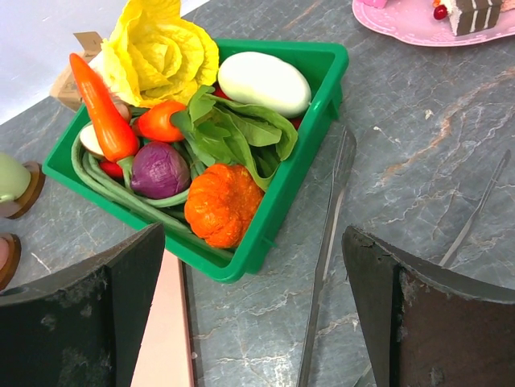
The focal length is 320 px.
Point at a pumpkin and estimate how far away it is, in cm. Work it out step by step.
Location: (224, 195)
Edges: (202, 239), (239, 165)
Size in the image = sqrt((239 - 202)**2 + (239 - 165)**2) = 83 px
Physical size ~ 7.5 cm
Distance from the camera = focal length * physical size / size in the image = 320 * 7.5 / 83 = 28.9 cm
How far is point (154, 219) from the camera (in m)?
0.33
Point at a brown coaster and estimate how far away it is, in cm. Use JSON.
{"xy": [14, 241], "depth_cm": 49.9}
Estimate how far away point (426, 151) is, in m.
0.29
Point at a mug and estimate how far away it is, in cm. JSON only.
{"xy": [14, 176], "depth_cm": 52.7}
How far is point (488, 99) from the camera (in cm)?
28.4
